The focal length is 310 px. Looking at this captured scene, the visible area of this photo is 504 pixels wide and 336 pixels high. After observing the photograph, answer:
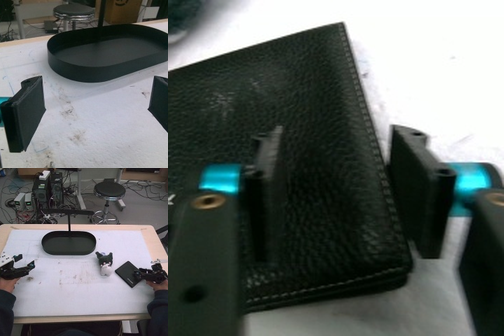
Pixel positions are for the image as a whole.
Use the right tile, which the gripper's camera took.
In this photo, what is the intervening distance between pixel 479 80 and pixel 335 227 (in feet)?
0.290

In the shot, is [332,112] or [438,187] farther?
[332,112]

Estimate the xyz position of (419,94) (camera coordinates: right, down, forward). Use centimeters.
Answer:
(3.5, -3.1, 13.1)

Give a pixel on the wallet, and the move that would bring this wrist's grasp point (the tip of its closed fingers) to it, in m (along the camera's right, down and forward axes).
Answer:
[311,105], offset (-0.009, -0.029, -0.001)

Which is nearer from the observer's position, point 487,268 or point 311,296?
point 487,268

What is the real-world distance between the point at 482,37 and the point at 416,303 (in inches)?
4.57

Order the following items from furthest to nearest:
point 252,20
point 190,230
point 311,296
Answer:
1. point 252,20
2. point 311,296
3. point 190,230

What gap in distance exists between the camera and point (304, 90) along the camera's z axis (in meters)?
0.116

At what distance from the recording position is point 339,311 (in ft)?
0.324

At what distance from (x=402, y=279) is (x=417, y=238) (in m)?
0.018

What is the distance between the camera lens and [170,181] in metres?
0.107

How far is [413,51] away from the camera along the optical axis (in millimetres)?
142

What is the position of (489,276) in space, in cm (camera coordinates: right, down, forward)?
(3.1, 2.2, 6.3)

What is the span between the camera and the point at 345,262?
0.286 ft

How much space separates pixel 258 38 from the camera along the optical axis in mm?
165

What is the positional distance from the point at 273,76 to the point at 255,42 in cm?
5.5

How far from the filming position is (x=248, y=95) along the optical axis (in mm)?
120

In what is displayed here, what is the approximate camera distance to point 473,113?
123mm
